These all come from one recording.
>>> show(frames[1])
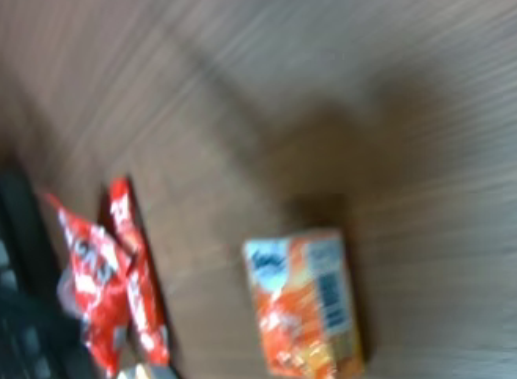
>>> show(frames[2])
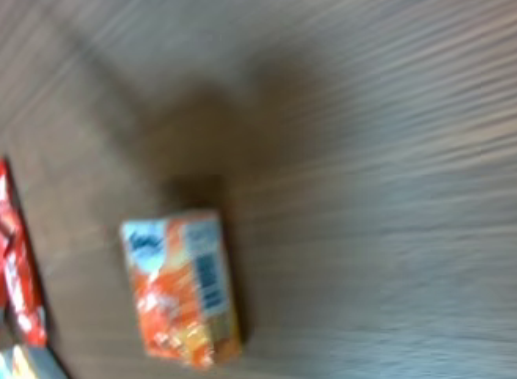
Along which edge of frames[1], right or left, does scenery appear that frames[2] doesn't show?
Left.
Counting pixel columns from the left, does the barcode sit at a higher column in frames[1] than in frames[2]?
Yes.
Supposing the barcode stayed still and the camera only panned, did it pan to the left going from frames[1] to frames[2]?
No.
